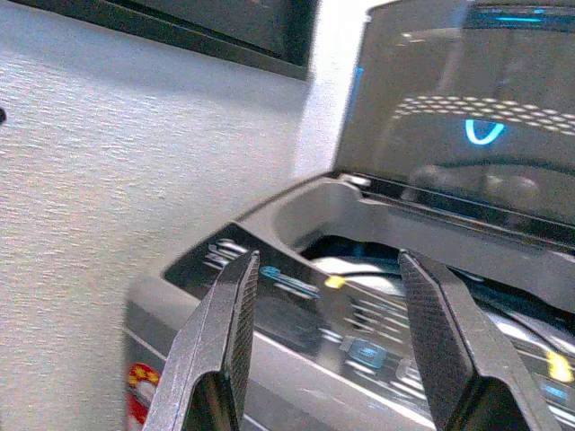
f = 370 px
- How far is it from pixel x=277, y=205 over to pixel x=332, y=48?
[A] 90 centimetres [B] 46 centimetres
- [B]
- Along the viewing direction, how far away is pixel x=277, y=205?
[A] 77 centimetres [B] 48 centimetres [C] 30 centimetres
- [B]
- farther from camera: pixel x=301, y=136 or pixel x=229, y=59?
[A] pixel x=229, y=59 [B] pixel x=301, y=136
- [B]
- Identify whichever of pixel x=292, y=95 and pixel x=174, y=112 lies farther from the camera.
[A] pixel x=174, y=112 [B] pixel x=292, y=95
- [B]
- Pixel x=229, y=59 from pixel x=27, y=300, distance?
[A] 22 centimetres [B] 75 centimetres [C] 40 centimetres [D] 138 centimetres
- [C]
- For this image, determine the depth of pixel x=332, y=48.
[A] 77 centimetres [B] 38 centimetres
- [A]
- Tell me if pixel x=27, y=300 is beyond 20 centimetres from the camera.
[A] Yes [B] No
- [A]
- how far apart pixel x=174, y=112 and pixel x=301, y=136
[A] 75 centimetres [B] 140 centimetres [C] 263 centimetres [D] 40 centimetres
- [D]
